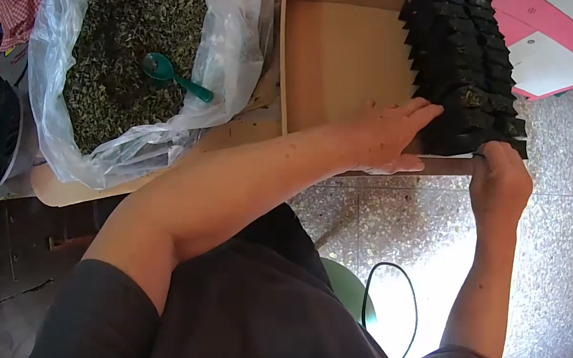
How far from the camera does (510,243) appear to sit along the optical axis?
253 millimetres

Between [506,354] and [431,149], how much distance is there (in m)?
1.390

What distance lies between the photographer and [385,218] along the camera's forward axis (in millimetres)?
968

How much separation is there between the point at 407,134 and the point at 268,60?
0.220 m

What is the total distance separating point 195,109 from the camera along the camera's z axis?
0.324 m

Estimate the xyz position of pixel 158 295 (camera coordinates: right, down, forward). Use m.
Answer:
(-0.088, 0.074, 0.174)

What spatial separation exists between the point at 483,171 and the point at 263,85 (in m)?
0.305

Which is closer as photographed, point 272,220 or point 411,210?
point 272,220

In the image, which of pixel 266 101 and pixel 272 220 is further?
pixel 272 220

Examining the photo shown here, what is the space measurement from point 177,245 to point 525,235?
143.3 cm

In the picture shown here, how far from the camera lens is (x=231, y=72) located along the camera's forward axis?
315mm

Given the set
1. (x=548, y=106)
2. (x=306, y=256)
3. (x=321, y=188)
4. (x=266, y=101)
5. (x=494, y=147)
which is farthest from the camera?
(x=548, y=106)

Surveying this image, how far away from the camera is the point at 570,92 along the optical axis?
1.036 metres

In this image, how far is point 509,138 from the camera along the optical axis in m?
0.297

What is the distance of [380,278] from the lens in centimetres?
95.7

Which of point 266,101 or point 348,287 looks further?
point 348,287

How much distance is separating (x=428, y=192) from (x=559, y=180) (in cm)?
88.9

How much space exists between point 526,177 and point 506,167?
3.6cm

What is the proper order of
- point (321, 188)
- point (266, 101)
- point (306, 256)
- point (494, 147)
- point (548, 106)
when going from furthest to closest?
point (548, 106) → point (321, 188) → point (306, 256) → point (266, 101) → point (494, 147)

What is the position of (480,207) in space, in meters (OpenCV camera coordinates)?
(0.209, 0.028, 0.272)

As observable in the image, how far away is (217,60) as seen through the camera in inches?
13.03

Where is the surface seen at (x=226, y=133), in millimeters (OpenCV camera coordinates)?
(-84, -64, 406)

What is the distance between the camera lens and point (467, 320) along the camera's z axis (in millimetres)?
272
